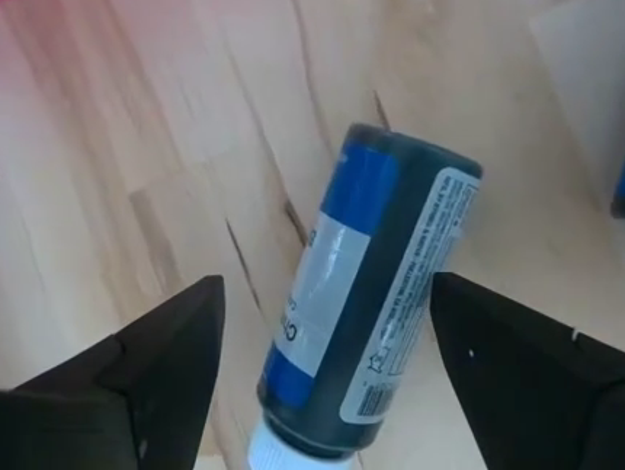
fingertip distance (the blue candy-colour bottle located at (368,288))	0.009m
